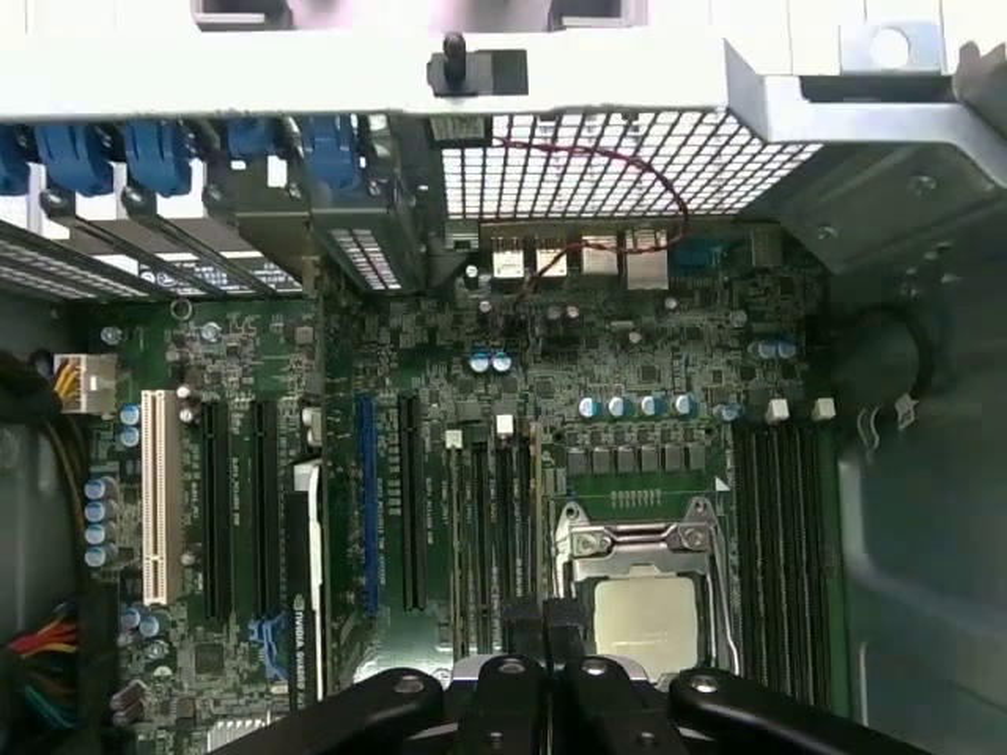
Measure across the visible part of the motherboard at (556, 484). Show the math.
True span ≈ 31.4 cm
Edges: (95, 514), (834, 466)
Span in pixels = sqrt((834 - 95)^2 + (514 - 466)^2) = 741 px
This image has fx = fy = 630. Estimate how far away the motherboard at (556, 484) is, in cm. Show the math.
Distance from the camera = focal length * true span / span in pixels = 630 * 31.4 / 741 = 26.7 cm
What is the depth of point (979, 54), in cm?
13.8
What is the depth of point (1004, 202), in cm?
15.1
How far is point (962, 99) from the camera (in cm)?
14.3
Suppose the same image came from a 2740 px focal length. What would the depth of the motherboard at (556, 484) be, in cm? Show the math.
Distance from the camera = focal length * true span / span in pixels = 2740 * 31.4 / 741 = 116.1 cm
